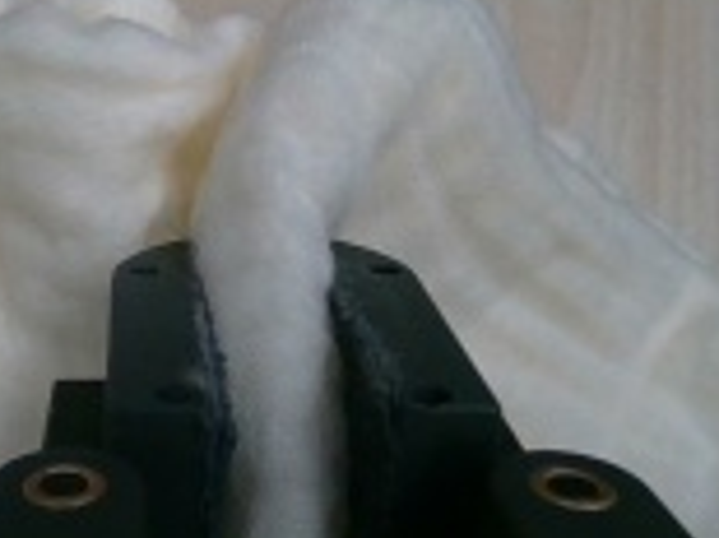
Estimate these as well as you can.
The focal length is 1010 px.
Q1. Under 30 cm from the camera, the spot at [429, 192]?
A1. yes

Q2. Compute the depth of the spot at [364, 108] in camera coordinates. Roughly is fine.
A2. around 12 cm

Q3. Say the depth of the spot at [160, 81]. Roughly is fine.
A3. around 11 cm

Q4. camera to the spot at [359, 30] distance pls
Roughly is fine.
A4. around 12 cm

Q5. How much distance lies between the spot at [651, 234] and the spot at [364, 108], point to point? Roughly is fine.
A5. around 4 cm

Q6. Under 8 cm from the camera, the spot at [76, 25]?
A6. no

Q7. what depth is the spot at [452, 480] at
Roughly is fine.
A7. around 8 cm

